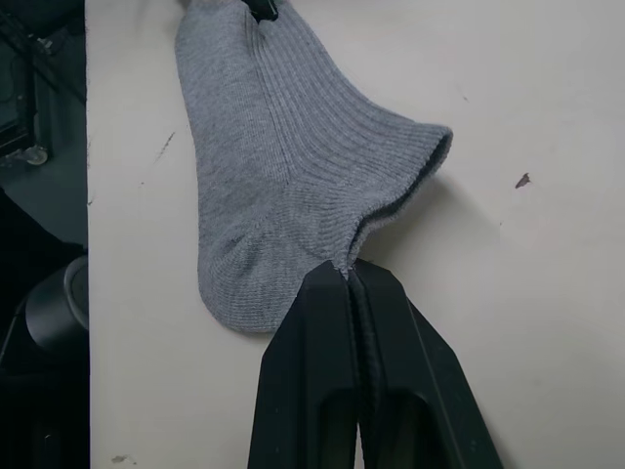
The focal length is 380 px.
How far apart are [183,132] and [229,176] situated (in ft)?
0.212

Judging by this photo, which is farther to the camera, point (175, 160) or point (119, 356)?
point (175, 160)

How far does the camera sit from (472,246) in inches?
4.73

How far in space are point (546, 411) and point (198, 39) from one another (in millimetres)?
214

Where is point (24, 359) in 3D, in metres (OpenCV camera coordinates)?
(-0.191, 0.083, 0.253)

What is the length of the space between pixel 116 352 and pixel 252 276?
0.206 ft

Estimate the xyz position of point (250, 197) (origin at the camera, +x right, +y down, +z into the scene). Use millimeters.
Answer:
(-21, -13, 134)

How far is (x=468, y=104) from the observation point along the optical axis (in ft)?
0.500

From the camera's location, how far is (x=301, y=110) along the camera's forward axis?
0.492 ft

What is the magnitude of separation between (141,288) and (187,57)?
0.122 metres

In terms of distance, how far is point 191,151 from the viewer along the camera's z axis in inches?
7.11

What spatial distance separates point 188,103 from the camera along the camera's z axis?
17.8cm

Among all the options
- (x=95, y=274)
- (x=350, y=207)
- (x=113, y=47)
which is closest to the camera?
(x=350, y=207)

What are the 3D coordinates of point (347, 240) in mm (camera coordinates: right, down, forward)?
(9, 2, 100)

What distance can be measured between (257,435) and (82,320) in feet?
0.835

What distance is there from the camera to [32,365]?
0.252m

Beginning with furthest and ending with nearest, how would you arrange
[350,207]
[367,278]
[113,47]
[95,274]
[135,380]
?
[113,47]
[95,274]
[135,380]
[350,207]
[367,278]

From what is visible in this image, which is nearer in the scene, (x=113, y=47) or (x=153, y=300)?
(x=153, y=300)

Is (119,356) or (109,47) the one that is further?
(109,47)

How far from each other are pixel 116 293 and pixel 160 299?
2.2cm

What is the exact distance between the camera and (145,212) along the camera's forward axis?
16.9cm

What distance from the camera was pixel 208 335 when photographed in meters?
0.130

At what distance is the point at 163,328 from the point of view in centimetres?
13.7
